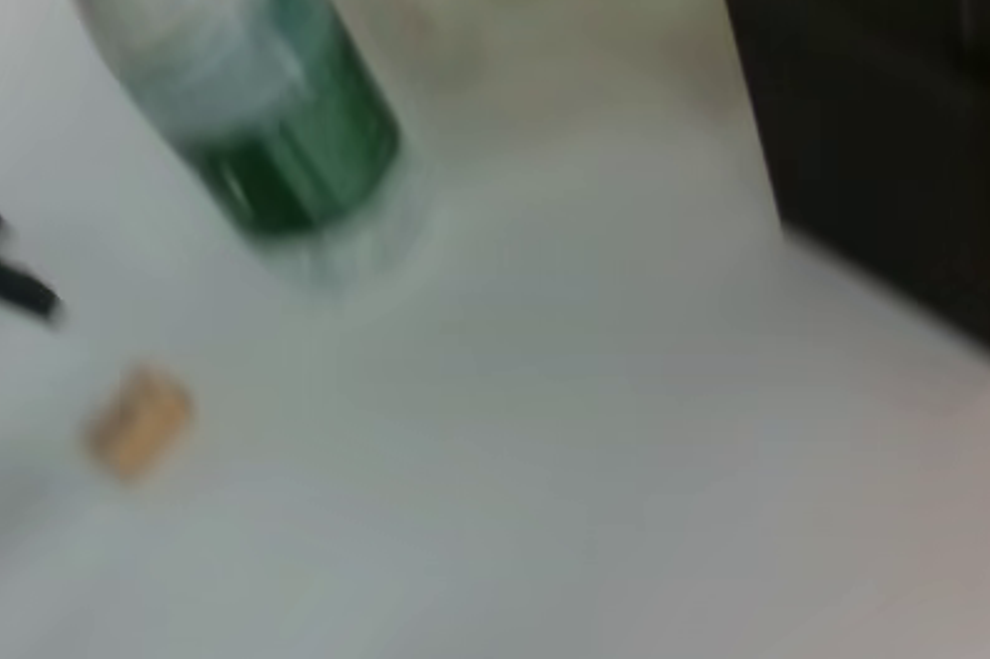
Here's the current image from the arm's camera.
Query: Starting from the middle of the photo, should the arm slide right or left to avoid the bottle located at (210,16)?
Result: Right
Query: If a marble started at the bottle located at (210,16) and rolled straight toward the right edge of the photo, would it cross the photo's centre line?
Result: Yes
